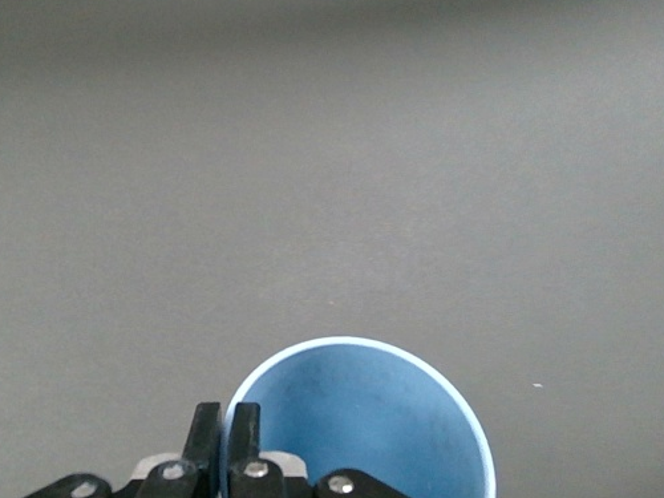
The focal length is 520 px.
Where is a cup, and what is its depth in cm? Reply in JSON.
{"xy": [347, 401], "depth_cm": 18.0}
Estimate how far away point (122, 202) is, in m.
0.318
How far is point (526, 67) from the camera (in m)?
0.441
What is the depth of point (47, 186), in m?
0.312
